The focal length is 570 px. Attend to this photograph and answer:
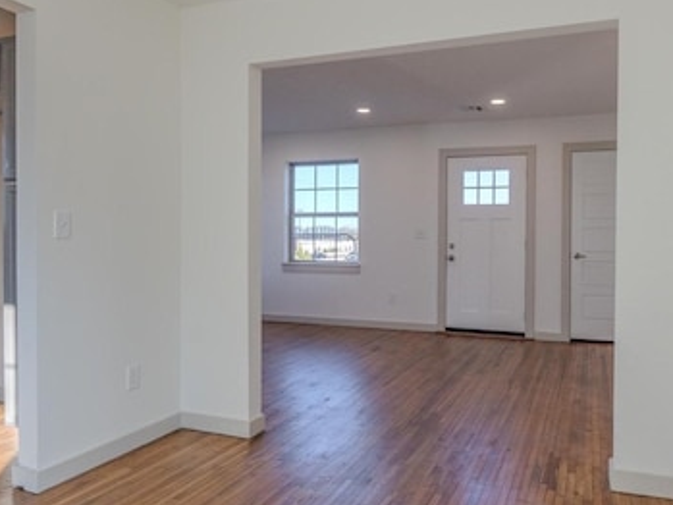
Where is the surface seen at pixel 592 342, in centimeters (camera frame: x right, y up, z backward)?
(275, -96, -583)

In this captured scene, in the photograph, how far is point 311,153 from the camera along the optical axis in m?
7.20

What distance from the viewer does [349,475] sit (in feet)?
8.93

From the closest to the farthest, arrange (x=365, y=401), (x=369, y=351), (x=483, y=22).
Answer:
(x=483, y=22) → (x=365, y=401) → (x=369, y=351)

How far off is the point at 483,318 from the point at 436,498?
4118mm

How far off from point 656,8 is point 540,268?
4.05 metres

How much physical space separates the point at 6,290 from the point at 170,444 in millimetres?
1246

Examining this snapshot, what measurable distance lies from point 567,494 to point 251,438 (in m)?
1.69

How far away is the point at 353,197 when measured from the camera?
23.2 feet

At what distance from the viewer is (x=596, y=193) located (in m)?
5.79

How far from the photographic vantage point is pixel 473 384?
427 centimetres

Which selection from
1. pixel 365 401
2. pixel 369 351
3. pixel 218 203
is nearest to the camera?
pixel 218 203

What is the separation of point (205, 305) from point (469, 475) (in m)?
1.74

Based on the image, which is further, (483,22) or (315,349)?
(315,349)

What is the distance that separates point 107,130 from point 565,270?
474cm

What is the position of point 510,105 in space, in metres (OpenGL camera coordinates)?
(1.72, 1.45, -5.44)

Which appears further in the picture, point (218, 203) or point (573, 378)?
point (573, 378)

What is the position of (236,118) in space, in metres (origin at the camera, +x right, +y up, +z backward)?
(-0.55, 0.75, -3.26)

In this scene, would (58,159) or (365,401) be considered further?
(365,401)

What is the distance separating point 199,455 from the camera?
3.02 metres

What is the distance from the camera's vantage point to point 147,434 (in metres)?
3.21

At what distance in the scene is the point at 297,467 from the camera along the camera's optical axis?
2.84 metres

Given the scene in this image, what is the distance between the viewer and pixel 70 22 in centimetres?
274
